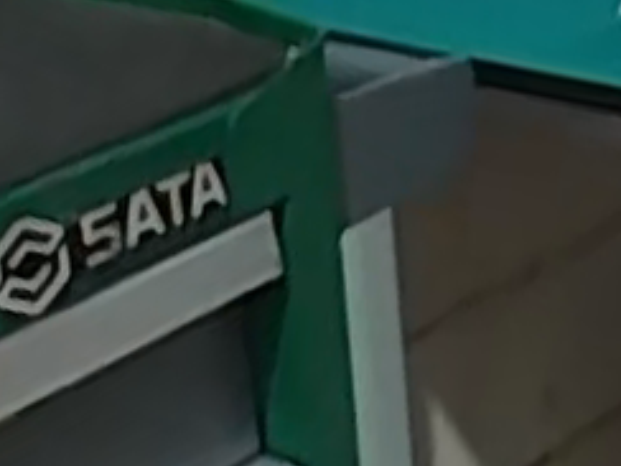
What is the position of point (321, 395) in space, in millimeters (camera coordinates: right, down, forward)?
(4, 62, 667)

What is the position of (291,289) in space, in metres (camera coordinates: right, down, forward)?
(-0.007, 0.021, 0.645)

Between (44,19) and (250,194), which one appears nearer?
(250,194)

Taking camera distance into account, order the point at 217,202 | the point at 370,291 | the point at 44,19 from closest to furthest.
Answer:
the point at 217,202
the point at 44,19
the point at 370,291

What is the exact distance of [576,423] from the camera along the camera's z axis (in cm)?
173.1

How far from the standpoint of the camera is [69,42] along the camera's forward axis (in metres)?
0.686

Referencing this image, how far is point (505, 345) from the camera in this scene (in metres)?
1.679

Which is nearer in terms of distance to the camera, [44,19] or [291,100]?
[291,100]

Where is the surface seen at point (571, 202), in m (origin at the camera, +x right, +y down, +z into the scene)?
(0.239, -0.028, 1.593)

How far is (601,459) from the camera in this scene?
5.794ft

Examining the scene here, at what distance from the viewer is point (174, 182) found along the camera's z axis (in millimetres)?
583

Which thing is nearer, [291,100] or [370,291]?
[291,100]

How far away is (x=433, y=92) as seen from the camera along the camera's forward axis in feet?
2.258

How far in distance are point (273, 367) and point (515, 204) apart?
935 mm

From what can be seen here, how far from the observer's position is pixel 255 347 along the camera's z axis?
2.153ft

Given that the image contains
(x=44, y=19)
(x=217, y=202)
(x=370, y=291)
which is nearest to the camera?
(x=217, y=202)

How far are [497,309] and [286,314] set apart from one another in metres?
1.025

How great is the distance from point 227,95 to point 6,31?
14.5 centimetres

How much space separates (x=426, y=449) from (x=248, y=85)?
972mm

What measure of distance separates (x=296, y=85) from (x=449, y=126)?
8.6cm

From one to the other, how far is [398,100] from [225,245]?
4.19 inches

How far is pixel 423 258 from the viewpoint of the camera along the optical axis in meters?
1.587

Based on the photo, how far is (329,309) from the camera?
2.161ft
